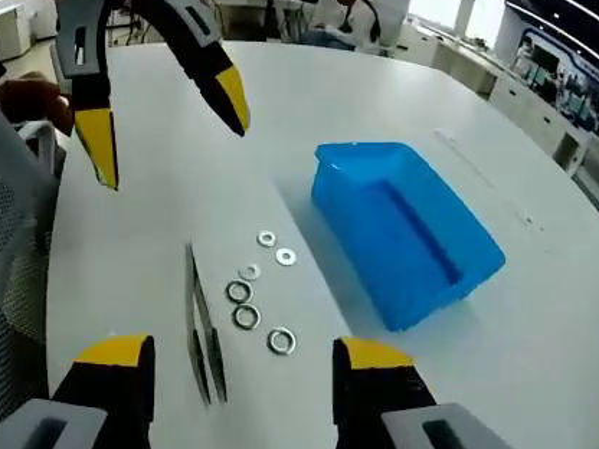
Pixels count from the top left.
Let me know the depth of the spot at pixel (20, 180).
That's 18.0cm.
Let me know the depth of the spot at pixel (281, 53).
That's 61.8cm.
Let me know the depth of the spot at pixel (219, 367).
That's 16.6cm.
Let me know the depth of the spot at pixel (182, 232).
That's 22.8cm.
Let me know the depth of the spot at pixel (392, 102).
That's 54.8cm.
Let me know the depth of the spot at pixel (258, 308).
That's 20.2cm.
